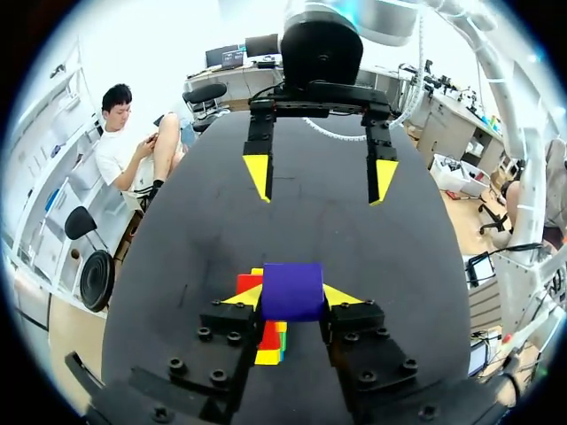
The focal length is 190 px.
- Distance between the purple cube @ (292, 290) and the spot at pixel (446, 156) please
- around 212.2 centimeters
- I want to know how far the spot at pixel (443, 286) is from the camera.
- around 22.6 centimeters
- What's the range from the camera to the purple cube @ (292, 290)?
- around 9.0 centimeters
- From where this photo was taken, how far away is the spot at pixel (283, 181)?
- around 37.1 centimeters
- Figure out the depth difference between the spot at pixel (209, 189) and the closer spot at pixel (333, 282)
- around 11.5 centimeters
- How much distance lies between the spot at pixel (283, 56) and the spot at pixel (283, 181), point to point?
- around 26.7 centimeters
